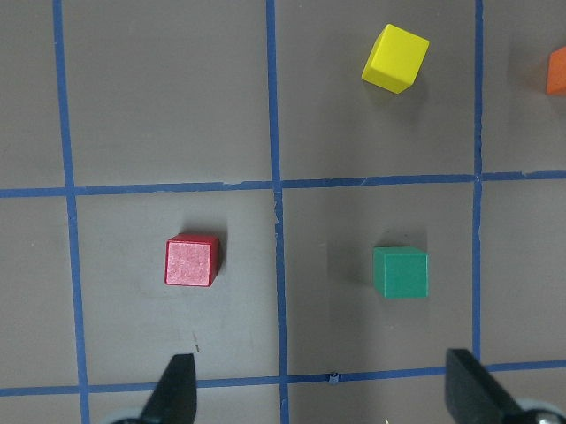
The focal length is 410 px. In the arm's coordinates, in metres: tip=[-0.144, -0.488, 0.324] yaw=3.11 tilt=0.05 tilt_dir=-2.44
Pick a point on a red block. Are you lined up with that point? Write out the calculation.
Red block: pixel (191, 260)
Going straight down, the gripper lands at: (285, 241)
Gap right in the picture: about -0.104 m
Gap up in the picture: about -0.012 m
Picture right, in the arm's axes = (cos(yaw), sin(yaw)) = (cos(3.11), sin(3.11)) = (-1.000, 0.032)
Picture up, in the arm's axes = (-sin(yaw), cos(yaw)) = (-0.032, -1.000)
Move = gap right * picture right + gap up * picture up = -0.104 * (-1.000, 0.032) + (-0.012) * (-0.032, -1.000) = (0.104, 0.009) m
New position = tip + move = (-0.144, -0.488) + (0.104, 0.009) = (-0.040, -0.479) m
Length of the move = sqrt(0.104^2 + 0.009^2) = 0.104 m
Lined up (within 0.02 m)? 0.104 >= 0.02, so no
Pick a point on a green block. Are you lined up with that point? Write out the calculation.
Green block: pixel (400, 267)
Going straight down, the gripper lands at: (285, 241)
Gap right in the picture: about 0.123 m
Gap up in the picture: about -0.022 m
Picture right, in the arm's axes = (cos(yaw), sin(yaw)) = (cos(3.11), sin(3.11)) = (-1.000, 0.032)
Picture up, in the arm's axes = (-sin(yaw), cos(yaw)) = (-0.032, -1.000)
Move = gap right * picture right + gap up * picture up = 0.123 * (-1.000, 0.032) + (-0.022) * (-0.032, -1.000) = (-0.122, 0.026) m
New position = tip + move = (-0.144, -0.488) + (-0.122, 0.026) = (-0.266, -0.462) m
Length of the move = sqrt((-0.122)^2 + 0.026^2) = 0.125 m
Lined up (within 0.02 m)? 0.125 >= 0.02, so no
